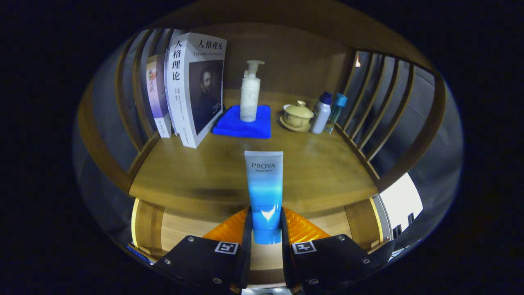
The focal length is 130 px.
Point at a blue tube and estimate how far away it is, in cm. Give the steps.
Location: (264, 162)
Opposite edges: (250, 197), (282, 198)
Size in pixels = √((282 − 250)² + (198 − 197)²) = 32 px
Real size ≈ 3.2 cm
Distance = focal length × real size / size in pixels = 130 × 3.2 / 32 = 13.0 cm
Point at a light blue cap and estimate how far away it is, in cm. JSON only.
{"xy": [266, 237], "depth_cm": 11.3}
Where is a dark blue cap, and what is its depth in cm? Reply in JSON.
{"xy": [326, 96], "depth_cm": 28.2}
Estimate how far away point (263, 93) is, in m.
0.374
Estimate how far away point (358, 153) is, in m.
0.306
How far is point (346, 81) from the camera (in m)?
0.319
